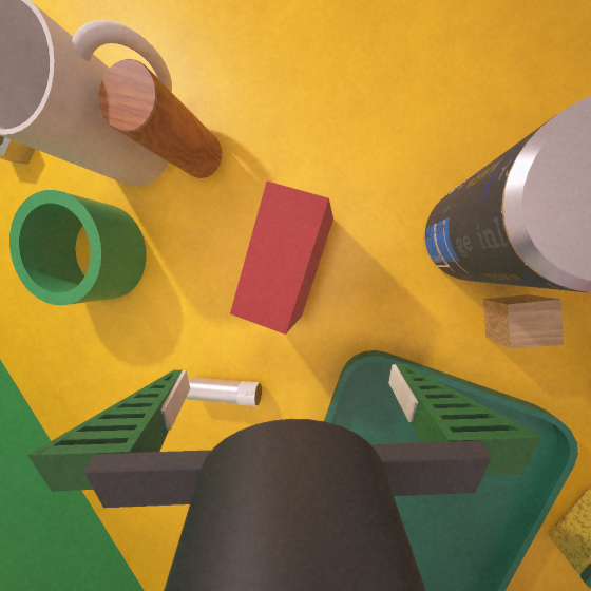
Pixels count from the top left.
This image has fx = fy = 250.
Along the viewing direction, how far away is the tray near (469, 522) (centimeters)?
It's roughly 21.8 cm from the lens.
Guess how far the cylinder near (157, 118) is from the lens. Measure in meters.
The camera is 0.155 m from the cylinder near (157, 118).
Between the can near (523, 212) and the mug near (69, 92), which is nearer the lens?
That's the can.
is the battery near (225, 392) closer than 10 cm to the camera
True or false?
False.
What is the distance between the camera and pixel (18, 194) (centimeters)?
Depth: 27.7 cm.
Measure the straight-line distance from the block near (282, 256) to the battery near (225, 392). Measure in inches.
Looks like 5.7 in.
